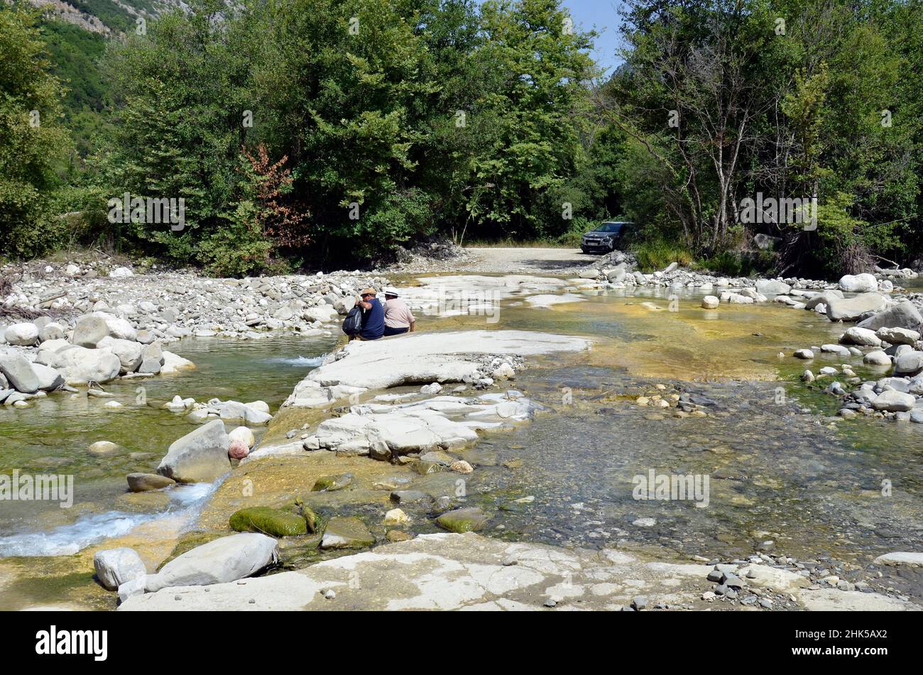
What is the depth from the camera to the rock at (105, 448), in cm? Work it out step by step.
Edges: (87, 448), (120, 448)
True size across the line of sight ≈ 35.1 cm
Size in pixels = 120 − 87 = 33 px
Focal length ≈ 730 px
Distance from the camera = focal length × true size / size in pixels = 730 × 35.1 / 33 = 776.5 cm
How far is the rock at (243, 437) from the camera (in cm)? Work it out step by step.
Edges: (228, 438), (255, 438)
True size across the line of sight ≈ 29.5 cm
Size in pixels = 255 − 228 = 27 px
Distance from the camera = focal length × true size / size in pixels = 730 × 29.5 / 27 = 797.6 cm
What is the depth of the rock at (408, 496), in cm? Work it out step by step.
Edges: (389, 498), (431, 496)
True size across the line of sight ≈ 34.4 cm
Size in pixels = √((431 − 389)² + (498 − 496)²) = 42 px
Distance from the camera = focal length × true size / size in pixels = 730 × 34.4 / 42 = 597.9 cm
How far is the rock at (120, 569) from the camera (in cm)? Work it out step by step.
Edges: (94, 569), (146, 569)
True size across the line of sight ≈ 34.2 cm
Size in pixels = 146 − 94 = 52 px
Distance from the camera = focal length × true size / size in pixels = 730 × 34.2 / 52 = 480.1 cm
